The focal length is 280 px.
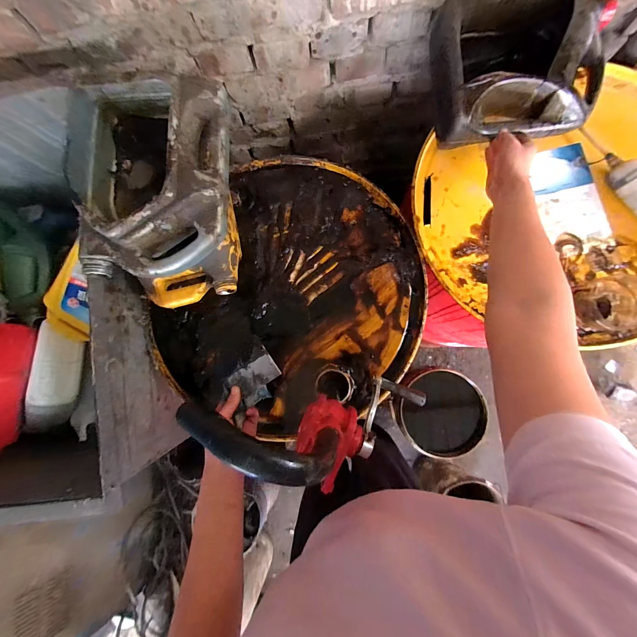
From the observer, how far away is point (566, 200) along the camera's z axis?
545 millimetres

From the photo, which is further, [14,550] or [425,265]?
[14,550]

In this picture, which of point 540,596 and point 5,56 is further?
point 5,56

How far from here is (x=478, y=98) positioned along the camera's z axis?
0.47m

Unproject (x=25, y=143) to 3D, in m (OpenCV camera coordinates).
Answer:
(-0.636, -0.380, 0.605)

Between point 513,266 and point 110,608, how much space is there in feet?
5.69

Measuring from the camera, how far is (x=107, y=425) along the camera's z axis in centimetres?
43.6

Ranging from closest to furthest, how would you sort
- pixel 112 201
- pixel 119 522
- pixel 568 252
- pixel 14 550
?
pixel 112 201 < pixel 568 252 < pixel 14 550 < pixel 119 522

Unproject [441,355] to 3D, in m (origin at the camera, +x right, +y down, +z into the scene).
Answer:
(0.590, 0.178, 1.338)

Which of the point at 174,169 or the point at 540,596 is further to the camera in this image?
the point at 174,169

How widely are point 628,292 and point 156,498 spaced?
1.79m

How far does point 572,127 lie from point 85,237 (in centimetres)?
82.8

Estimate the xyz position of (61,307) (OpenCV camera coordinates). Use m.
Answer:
(-0.577, -0.024, 0.628)

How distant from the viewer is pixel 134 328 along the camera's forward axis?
21.26 inches

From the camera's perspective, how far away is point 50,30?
1.563ft

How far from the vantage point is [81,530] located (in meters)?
1.04

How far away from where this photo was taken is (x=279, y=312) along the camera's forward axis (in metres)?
0.56

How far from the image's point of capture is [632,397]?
1201mm

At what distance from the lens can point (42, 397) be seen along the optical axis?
2.056ft

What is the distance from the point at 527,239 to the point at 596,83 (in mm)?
417

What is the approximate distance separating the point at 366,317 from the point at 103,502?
524 millimetres

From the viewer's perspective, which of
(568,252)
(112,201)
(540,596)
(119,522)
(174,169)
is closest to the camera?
(540,596)

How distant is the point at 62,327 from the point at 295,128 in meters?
0.76
